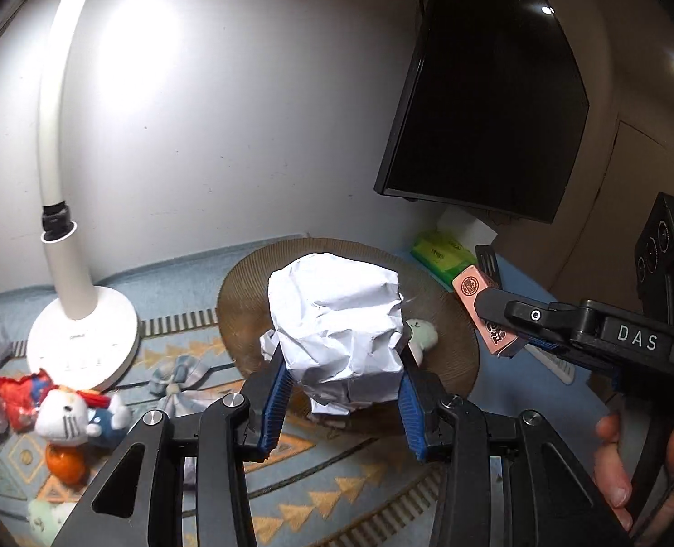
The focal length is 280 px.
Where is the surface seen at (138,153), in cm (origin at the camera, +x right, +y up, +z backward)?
(-22.0, 13.3, -22.9)

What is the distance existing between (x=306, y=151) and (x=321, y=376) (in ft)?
1.062

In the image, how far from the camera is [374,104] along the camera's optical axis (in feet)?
1.147

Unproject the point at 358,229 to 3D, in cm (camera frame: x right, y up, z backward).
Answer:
(3.8, 7.7, -48.4)

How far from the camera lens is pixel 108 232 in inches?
9.91

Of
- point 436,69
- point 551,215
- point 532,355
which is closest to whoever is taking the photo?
point 436,69

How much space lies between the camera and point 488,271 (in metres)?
0.402

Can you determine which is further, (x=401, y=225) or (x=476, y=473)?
(x=401, y=225)

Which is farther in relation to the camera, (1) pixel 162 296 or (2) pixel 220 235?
(2) pixel 220 235

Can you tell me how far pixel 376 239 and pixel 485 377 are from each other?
12.37 inches

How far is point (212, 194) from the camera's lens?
31.2cm

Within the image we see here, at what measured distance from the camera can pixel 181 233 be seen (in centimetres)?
31.5

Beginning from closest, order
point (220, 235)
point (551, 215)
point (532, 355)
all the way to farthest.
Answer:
point (220, 235)
point (532, 355)
point (551, 215)

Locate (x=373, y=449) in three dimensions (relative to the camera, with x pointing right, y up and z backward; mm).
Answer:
(32, -159, -214)

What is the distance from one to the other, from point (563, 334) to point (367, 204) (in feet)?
1.302

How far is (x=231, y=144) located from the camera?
0.288 meters

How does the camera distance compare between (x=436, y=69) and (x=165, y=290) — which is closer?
(x=436, y=69)

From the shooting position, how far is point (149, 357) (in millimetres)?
228

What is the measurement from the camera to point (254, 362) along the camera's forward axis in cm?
22.2

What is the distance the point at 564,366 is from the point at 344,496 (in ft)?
1.430

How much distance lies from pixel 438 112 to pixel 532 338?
28.0cm

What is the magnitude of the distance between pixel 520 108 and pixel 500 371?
44.4cm

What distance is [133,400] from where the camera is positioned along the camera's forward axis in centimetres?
18.4
